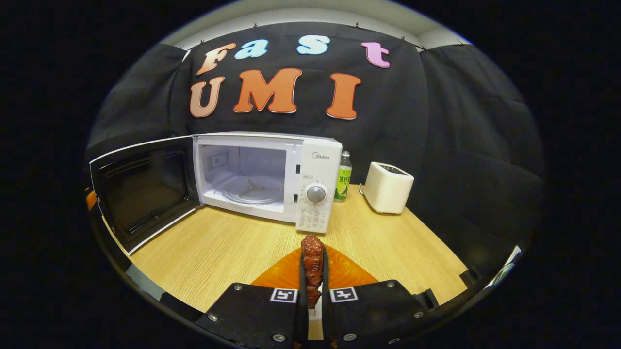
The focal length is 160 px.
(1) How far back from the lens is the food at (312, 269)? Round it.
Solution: About 9 centimeters.
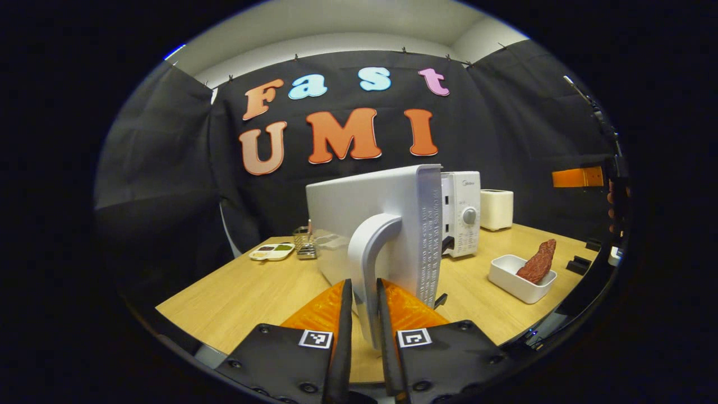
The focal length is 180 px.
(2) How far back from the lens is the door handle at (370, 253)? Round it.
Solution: About 12 centimeters.
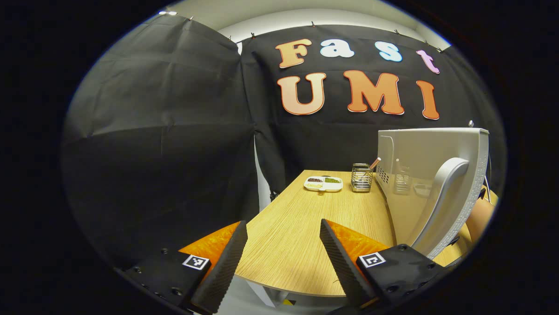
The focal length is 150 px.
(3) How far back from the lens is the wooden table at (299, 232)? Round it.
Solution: About 30 centimeters.
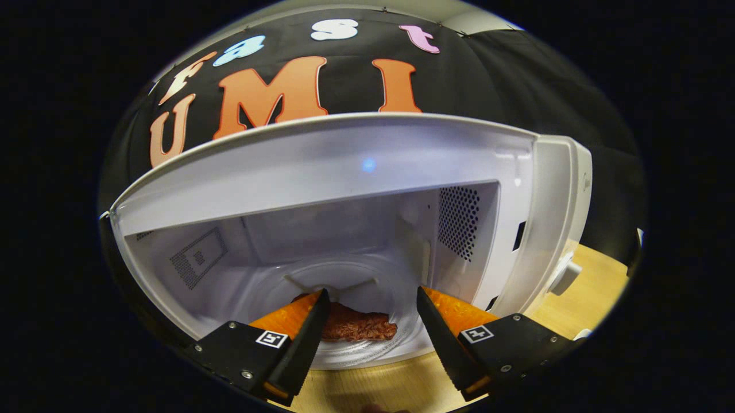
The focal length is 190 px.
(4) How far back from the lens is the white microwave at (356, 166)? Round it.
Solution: About 6 centimeters.
